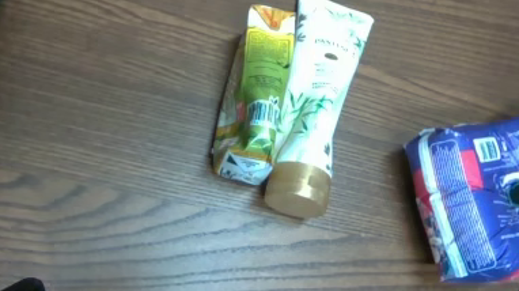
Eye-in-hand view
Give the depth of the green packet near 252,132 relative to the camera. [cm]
30.5 centimetres
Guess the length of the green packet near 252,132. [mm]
139 millimetres
